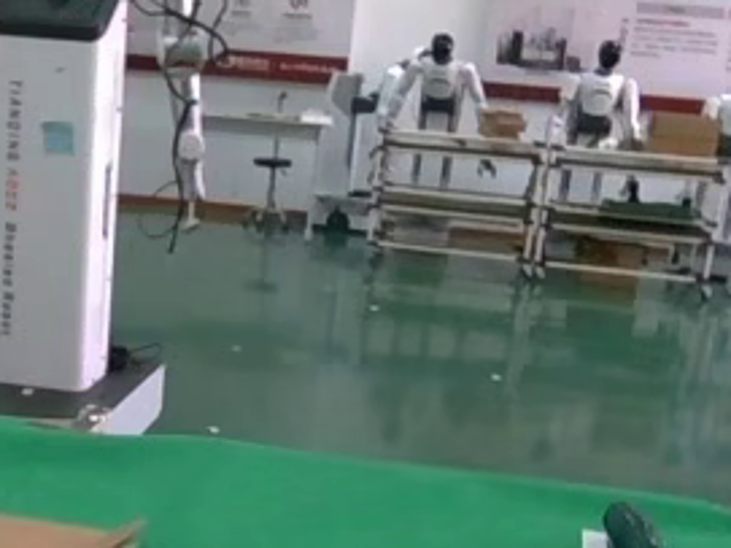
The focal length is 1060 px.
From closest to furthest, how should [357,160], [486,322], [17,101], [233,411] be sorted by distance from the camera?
[17,101] < [233,411] < [486,322] < [357,160]

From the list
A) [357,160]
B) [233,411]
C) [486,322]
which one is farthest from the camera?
[357,160]

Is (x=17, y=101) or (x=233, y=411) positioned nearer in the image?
(x=17, y=101)

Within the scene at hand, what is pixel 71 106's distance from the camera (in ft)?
7.914

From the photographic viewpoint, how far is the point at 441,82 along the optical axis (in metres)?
6.252

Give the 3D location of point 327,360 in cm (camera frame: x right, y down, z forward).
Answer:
(-15.4, 34.2, 417.3)

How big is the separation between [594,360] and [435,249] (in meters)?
1.877

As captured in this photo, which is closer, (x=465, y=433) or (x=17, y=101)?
(x=17, y=101)

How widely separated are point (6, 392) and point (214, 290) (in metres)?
2.646

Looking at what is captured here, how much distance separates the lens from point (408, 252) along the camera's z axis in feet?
20.796

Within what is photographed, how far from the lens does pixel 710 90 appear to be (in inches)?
256.84

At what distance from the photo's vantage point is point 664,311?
558.5 cm

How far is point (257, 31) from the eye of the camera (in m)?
6.617

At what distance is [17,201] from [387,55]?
176.17 inches

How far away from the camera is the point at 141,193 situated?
6441mm

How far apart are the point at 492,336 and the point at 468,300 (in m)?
0.619

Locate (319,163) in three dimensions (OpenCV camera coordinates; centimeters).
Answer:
(-29.8, -66.5, 664.7)

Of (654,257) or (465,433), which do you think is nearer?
(465,433)

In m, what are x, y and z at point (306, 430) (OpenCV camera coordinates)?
(-0.191, 0.498, 3.342)

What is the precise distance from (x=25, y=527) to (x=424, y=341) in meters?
3.986

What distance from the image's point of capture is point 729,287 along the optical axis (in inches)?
241.42

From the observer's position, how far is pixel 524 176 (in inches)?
248.67

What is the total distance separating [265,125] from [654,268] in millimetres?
2434
